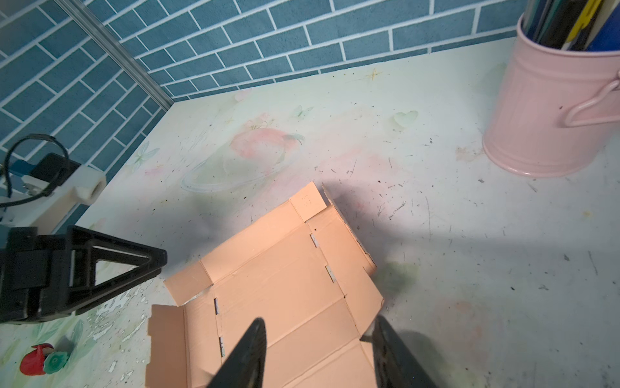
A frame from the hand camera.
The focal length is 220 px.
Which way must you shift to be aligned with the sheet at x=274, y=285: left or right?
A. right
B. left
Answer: B.
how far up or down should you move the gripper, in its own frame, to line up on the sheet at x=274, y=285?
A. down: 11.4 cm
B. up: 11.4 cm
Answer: A.
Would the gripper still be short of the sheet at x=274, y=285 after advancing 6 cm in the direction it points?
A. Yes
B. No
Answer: A.
